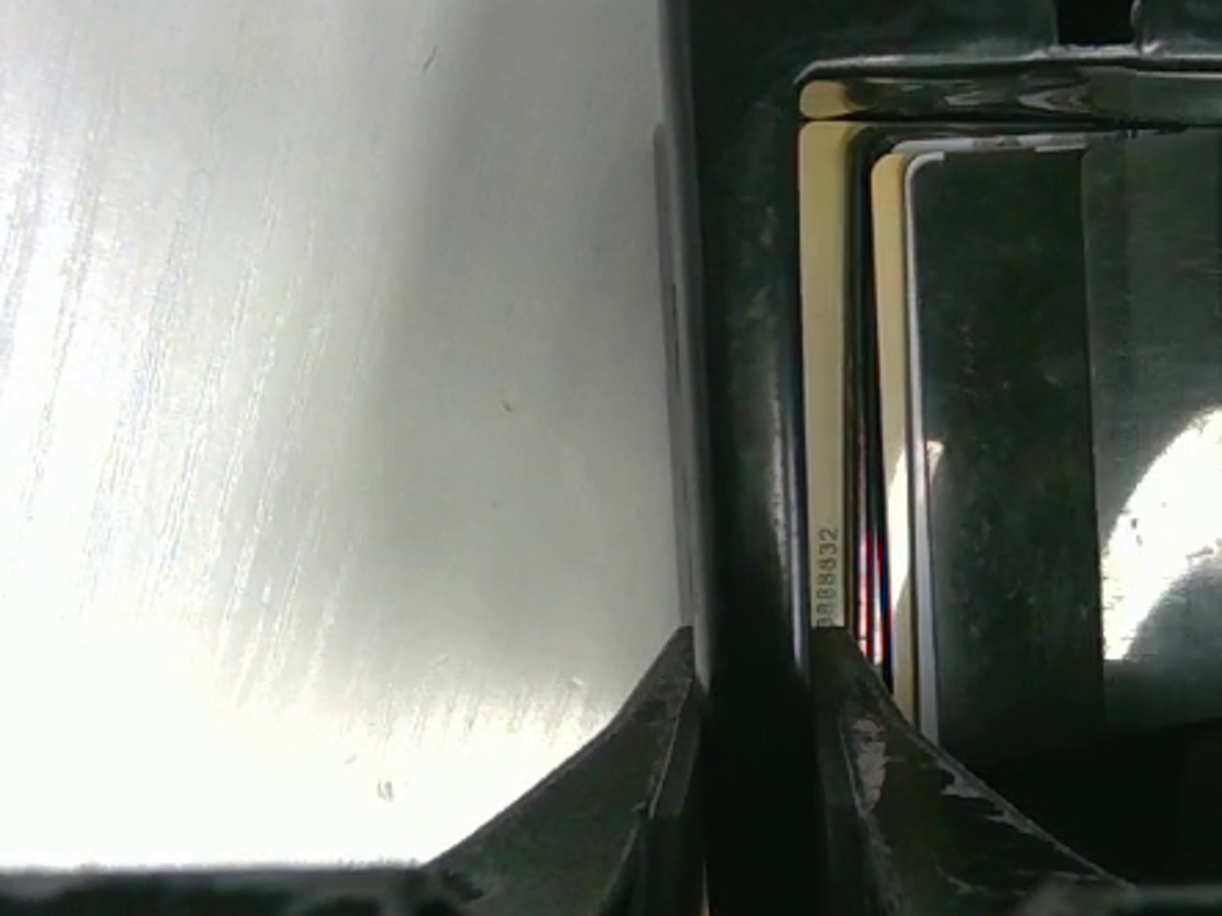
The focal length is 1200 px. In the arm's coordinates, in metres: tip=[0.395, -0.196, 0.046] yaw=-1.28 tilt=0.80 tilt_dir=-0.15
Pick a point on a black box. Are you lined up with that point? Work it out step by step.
Black box: pixel (721, 252)
Spot straight below the gripper: (671, 588)
Gap right in the picture ≈ -0.020 m, after correcting for the viewing angle (in raw pixels, the point is right of the landing spot)
Gap up in the picture ≈ 0.048 m
Picture right, in the arm's axes = (cos(yaw), sin(yaw)) = (cos(-1.28), sin(-1.28)) = (0.287, -0.958)
Picture up, in the arm's axes = (-sin(yaw), cos(yaw)) = (0.958, 0.287)
Move = gap right × picture right + gap up × picture up = -0.020 × (0.287, -0.958) + 0.048 × (0.958, 0.287) = (0.040, 0.033) m
New position = tip + move = (0.395, -0.196) + (0.040, 0.033) = (0.435, -0.163) m
Length of the move = √(0.040² + 0.033²) = 0.052 m
Lined up (within 0.02 m)? 0.052 ≥ 0.02, so no
